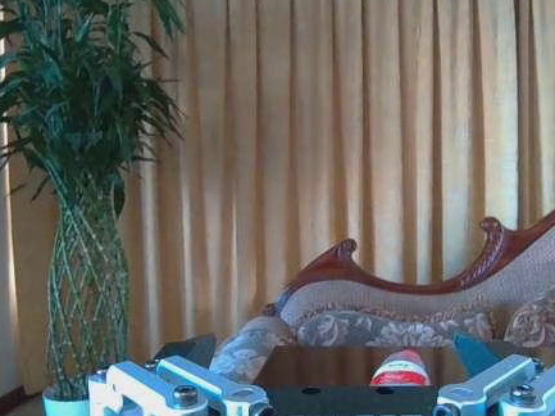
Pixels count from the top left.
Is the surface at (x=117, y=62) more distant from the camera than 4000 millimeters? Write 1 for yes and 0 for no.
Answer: 0
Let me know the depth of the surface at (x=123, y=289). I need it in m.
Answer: 2.099
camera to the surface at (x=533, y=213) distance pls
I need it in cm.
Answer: 241.5
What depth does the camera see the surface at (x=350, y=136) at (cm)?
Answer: 254.2
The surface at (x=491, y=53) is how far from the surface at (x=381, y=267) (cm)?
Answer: 117.8
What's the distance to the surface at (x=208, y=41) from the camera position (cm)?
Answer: 264.9
